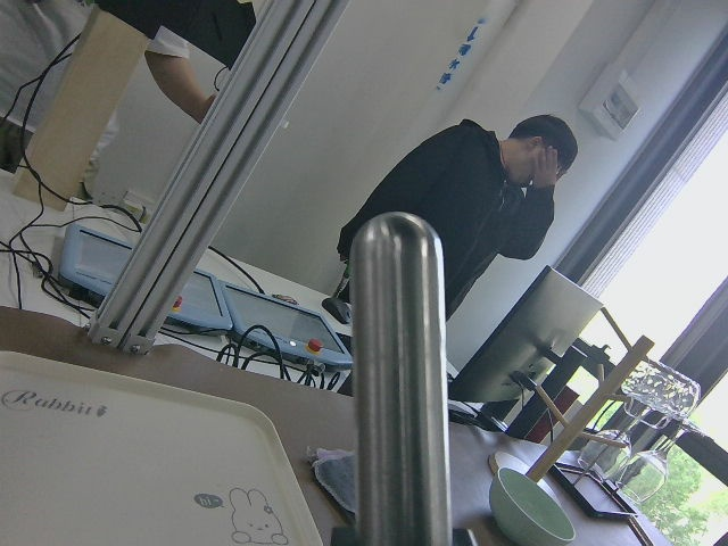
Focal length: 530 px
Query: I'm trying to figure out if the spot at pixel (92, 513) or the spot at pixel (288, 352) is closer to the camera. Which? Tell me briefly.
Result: The spot at pixel (92, 513), I think.
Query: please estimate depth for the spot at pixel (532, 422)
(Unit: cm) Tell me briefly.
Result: Roughly 118.5 centimeters from the viewpoint.
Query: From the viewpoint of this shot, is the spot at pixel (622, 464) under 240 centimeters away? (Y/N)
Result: Y.
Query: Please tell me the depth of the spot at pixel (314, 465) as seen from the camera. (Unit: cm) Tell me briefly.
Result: Depth: 61.1 centimeters.
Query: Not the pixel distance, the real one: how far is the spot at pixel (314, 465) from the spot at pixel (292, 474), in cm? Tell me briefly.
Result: roughly 4.6 centimeters
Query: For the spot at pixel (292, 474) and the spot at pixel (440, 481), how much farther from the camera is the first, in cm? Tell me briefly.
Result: Around 46.6 centimeters, I think.
